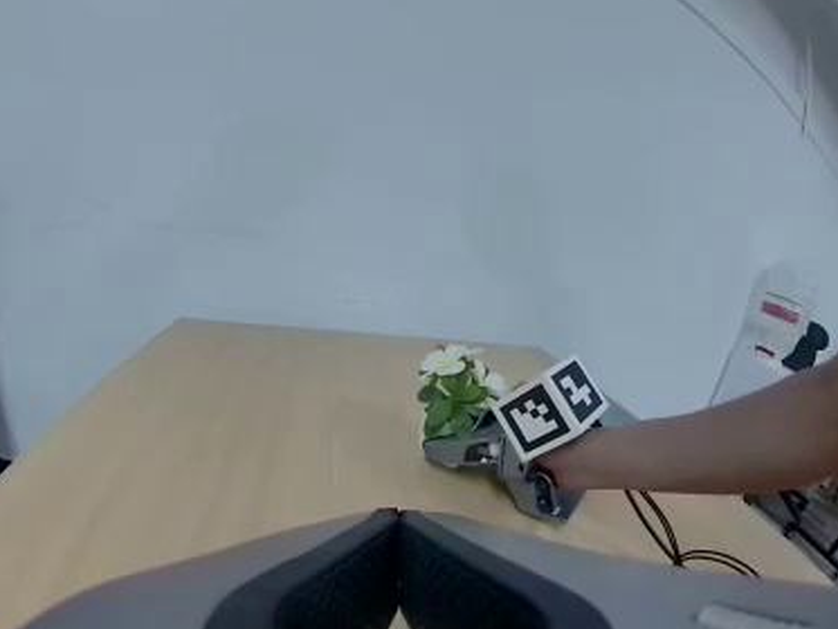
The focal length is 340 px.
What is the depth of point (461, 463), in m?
0.373
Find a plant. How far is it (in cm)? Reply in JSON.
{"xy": [461, 389], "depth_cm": 36.9}
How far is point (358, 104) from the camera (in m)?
0.699
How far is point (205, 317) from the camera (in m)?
0.820
